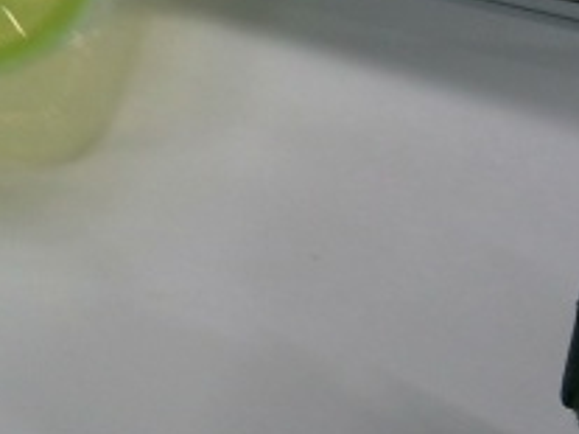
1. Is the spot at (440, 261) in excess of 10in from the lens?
No
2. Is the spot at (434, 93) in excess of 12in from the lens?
No
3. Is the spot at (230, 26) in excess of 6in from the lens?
Yes
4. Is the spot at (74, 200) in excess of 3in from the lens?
Yes
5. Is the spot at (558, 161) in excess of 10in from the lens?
No
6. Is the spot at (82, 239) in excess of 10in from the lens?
No
